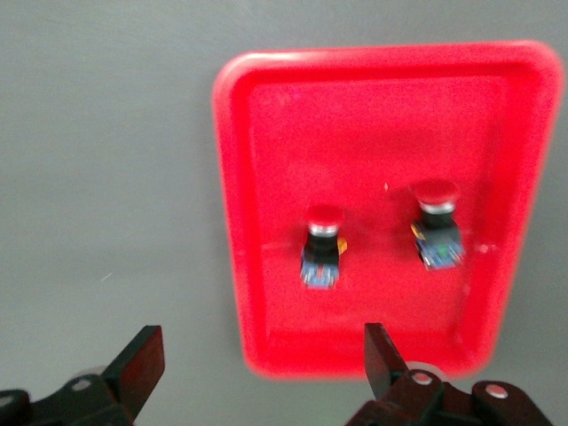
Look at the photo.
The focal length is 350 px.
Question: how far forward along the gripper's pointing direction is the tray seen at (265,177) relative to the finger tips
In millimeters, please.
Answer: 166

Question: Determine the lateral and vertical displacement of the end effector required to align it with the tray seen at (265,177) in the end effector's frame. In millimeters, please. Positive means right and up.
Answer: -10, 85

